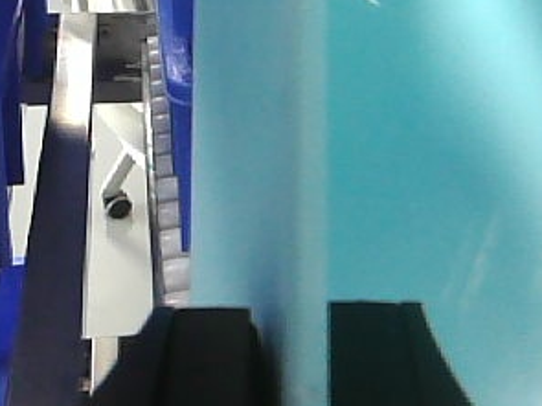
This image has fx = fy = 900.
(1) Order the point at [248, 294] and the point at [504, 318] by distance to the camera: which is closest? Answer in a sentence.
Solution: Out of the point at [248, 294] and the point at [504, 318], closest to the camera is the point at [248, 294].
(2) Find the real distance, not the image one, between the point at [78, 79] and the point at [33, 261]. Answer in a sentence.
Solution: A string stretched from the point at [78, 79] to the point at [33, 261] would measure 0.28 m.
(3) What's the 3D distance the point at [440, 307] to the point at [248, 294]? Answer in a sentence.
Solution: Going straight from the point at [440, 307] to the point at [248, 294] covers 0.10 m.
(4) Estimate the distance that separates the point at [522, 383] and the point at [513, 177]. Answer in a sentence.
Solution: Between the point at [522, 383] and the point at [513, 177], the distance is 0.05 m.
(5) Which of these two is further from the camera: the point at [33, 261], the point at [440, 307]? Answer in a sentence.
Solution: Of the point at [33, 261] and the point at [440, 307], the more remote from the camera is the point at [33, 261].
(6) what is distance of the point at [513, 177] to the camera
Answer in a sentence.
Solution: The camera depth at the point at [513, 177] is 0.24 m.
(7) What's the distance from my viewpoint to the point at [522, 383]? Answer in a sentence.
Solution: Measured from the camera, the point at [522, 383] is 0.23 m away.
